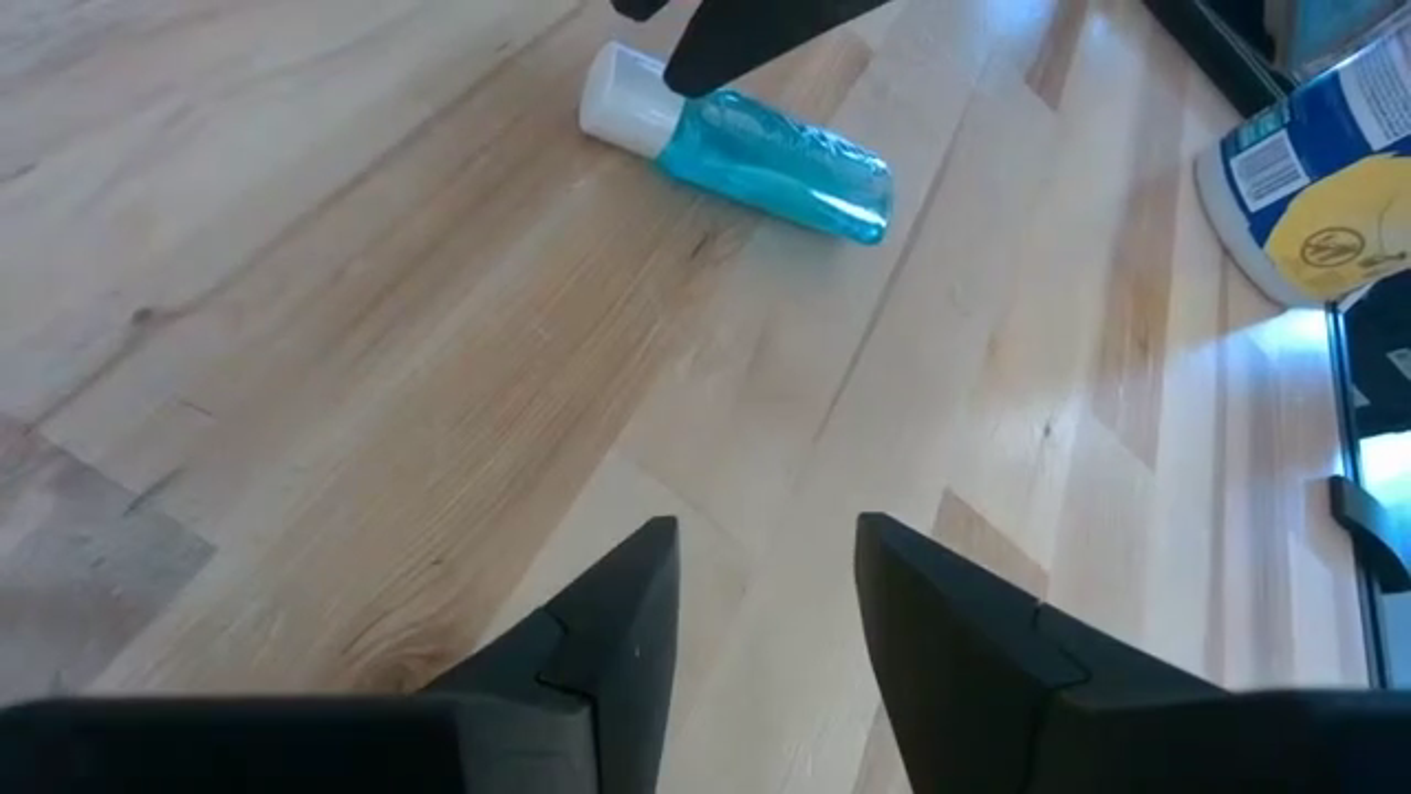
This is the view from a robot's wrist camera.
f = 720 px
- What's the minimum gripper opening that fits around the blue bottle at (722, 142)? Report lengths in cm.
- 3 cm
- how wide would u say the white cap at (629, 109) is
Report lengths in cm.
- About 2 cm.
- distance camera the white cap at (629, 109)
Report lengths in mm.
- Close to 173 mm.
